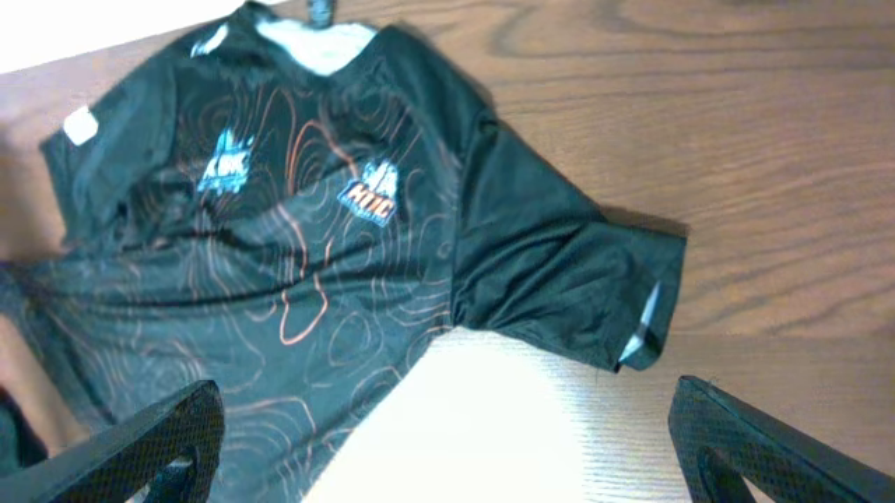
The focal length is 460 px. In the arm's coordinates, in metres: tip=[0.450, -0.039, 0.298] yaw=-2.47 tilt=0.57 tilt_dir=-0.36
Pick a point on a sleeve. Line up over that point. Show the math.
Sleeve: pixel (567, 278)
Going straight down, the gripper lands at: (558, 308)
Error right in the picture ≈ 0.008 m
Error up in the picture ≈ 0.026 m
Picture right, in the arm's axes = (cos(yaw), sin(yaw)) = (cos(-2.47), sin(-2.47)) = (-0.783, -0.622)
Picture up, in the arm's axes = (-sin(yaw), cos(yaw)) = (0.622, -0.783)
Move = error right * picture right + error up * picture up = 0.008 * (-0.783, -0.622) + 0.026 * (0.622, -0.783) = (0.010, -0.025) m
New position = tip + move = (0.450, -0.039) + (0.010, -0.025) = (0.460, -0.064) m
Distance to move = sqrt(0.010^2 + (-0.025)^2) = 0.027 m
Already lined up (within 0.02 m)? 0.027 >= 0.02, so no
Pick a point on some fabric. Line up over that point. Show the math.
Fabric: pixel (318, 217)
Going straight down, the gripper lands at: (558, 308)
Error right in the picture ≈ -0.240 m
Error up in the picture ≈ 0.087 m
Picture right, in the arm's axes = (cos(yaw), sin(yaw)) = (cos(-2.47), sin(-2.47)) = (-0.783, -0.622)
Picture up, in the arm's axes = (-sin(yaw), cos(yaw)) = (0.622, -0.783)
Move = error right * picture right + error up * picture up = -0.240 * (-0.783, -0.622) + 0.087 * (0.622, -0.783) = (0.242, 0.081) m
New position = tip + move = (0.450, -0.039) + (0.242, 0.081) = (0.692, 0.042) m
Distance to move = sqrt(0.242^2 + 0.081^2) = 0.255 m
Already lined up (within 0.02 m)? 0.255 >= 0.02, so no
